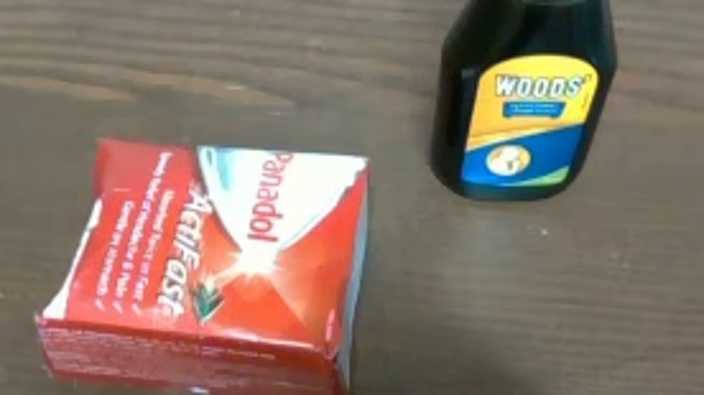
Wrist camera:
Pulling the bottle near (529, 57) toward the side edge of the photo it's farthest from: left or right?
Answer:
left
Is the left half of the image free of the part of the red carton near (205, 301)?
Answer:
no
